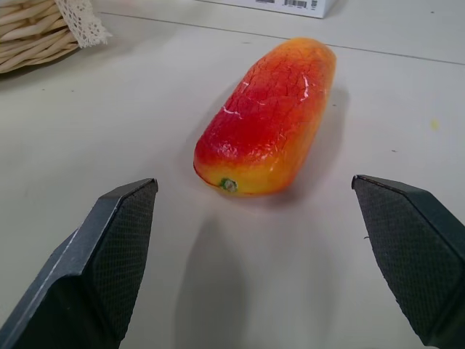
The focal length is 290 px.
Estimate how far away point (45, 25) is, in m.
0.21
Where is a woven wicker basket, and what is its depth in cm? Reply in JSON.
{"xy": [36, 36], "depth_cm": 20.7}
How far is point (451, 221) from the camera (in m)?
0.07
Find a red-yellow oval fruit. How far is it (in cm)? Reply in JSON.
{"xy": [252, 149], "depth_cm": 12.6}
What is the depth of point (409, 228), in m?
0.07
